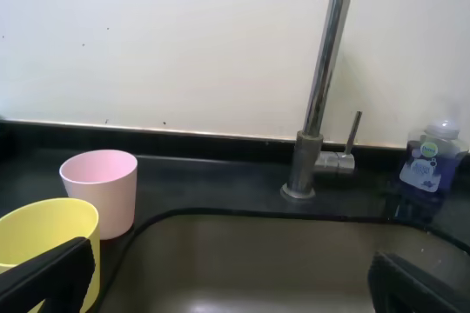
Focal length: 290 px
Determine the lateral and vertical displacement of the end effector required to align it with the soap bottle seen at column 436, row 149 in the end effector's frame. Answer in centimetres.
30.0 cm to the right and 11.1 cm down.

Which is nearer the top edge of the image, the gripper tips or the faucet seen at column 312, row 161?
The faucet seen at column 312, row 161.

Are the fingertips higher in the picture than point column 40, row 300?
Yes.

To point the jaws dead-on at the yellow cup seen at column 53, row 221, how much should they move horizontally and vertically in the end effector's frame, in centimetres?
15.7 cm to the left and 8.7 cm down.

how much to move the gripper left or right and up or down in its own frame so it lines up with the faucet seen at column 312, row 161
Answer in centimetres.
10.8 cm to the right and 11.5 cm down.

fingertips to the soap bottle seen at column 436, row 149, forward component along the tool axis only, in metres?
0.316 m.

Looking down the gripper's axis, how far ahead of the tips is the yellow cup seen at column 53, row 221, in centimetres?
11.8 cm.

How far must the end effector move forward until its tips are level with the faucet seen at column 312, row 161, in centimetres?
28.2 cm.

